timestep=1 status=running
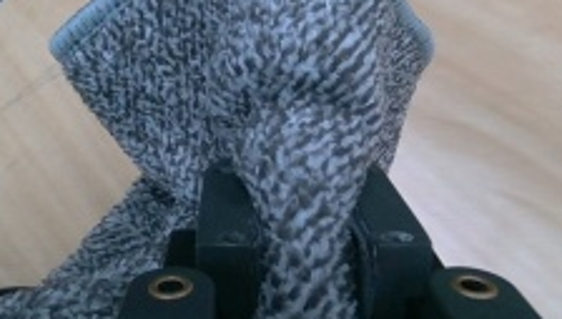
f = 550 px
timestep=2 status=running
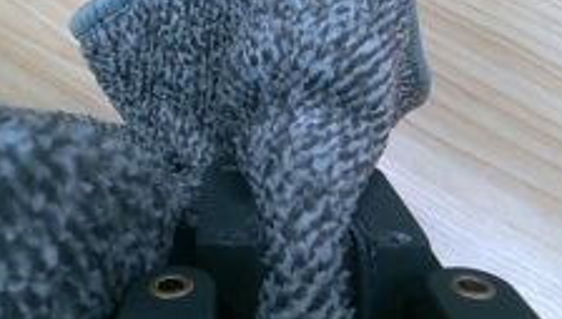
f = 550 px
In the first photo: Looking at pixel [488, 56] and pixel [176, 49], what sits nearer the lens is pixel [176, 49].
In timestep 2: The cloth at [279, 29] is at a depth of 9 cm.
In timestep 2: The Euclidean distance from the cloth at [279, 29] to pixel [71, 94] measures 18 cm.
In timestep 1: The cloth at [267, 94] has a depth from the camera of 9 cm.
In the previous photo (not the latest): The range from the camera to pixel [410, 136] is 27 cm.
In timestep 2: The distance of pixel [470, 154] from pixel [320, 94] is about 15 cm.
